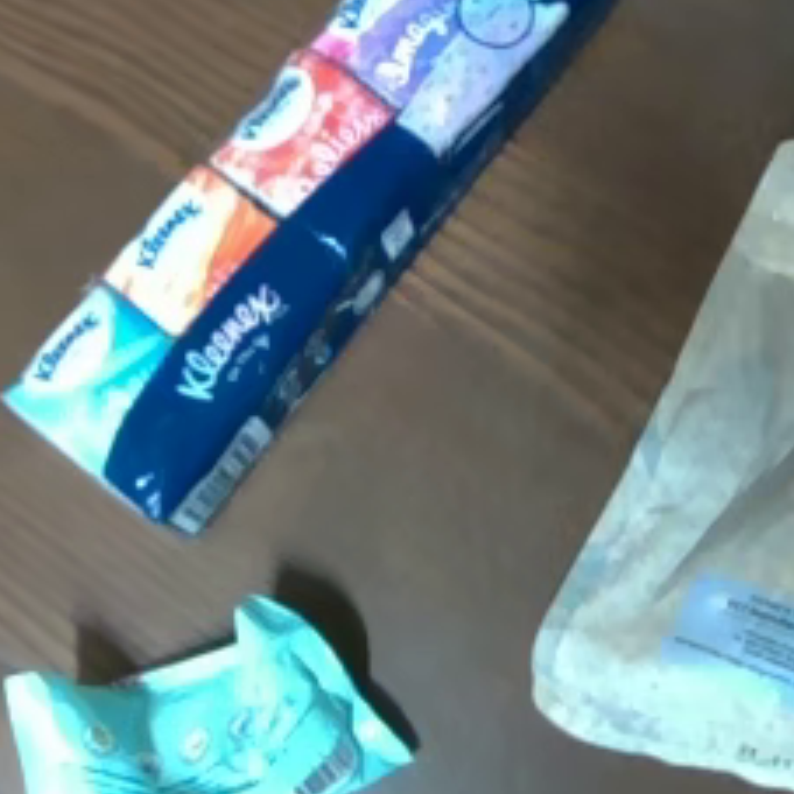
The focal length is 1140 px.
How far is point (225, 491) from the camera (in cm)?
41.0
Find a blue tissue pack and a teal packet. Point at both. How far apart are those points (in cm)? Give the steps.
Blue tissue pack: pixel (274, 250), depth ≈ 38.3 cm
Teal packet: pixel (180, 757), depth ≈ 37.8 cm
Difference in the image plane ≈ 17.2 cm
Depth difference = 38.3 - 37.8 = 0.5 cm
Distance = √(difference in the image plane² + depth difference²) = √(17.2² + 0.5²) = 17.2 cm
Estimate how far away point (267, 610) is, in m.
0.38
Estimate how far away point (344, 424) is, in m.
0.43
